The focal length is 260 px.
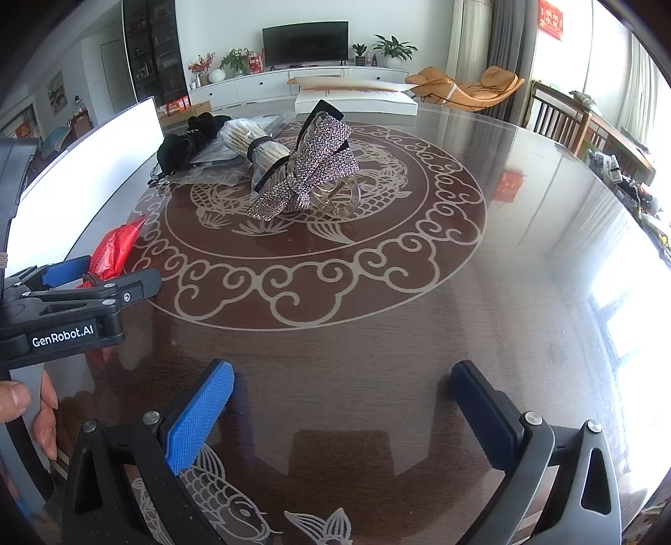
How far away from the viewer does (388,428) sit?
101 mm

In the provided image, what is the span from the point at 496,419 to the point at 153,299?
194 mm

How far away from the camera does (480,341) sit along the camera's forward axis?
124 mm

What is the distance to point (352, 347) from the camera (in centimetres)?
12.4

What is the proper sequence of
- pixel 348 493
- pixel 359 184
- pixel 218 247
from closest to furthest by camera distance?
pixel 348 493, pixel 218 247, pixel 359 184

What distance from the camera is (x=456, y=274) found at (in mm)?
151

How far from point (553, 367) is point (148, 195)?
39.9 cm

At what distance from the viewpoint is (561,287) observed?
0.14m

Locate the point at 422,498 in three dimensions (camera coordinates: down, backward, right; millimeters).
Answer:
(90, -80, 36)

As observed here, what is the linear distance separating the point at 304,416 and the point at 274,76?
9.691ft

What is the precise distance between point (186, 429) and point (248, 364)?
57 millimetres

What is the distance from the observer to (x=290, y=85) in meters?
2.02

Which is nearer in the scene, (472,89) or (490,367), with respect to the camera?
(490,367)

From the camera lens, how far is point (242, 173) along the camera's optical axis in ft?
0.74

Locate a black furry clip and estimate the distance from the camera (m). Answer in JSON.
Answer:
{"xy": [184, 146], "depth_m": 0.211}

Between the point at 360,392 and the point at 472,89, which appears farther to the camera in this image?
the point at 472,89

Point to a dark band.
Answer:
(260, 146)

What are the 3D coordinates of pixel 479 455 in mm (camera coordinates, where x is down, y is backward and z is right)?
(78, -88, 65)

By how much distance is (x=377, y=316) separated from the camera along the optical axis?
13.4 cm
